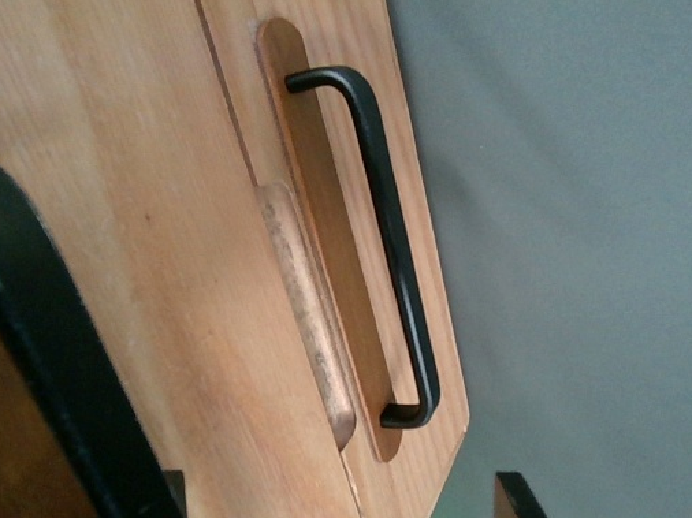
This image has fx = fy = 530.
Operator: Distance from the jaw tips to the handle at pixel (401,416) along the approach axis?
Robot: 102 millimetres
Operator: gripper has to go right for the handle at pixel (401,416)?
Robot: Yes
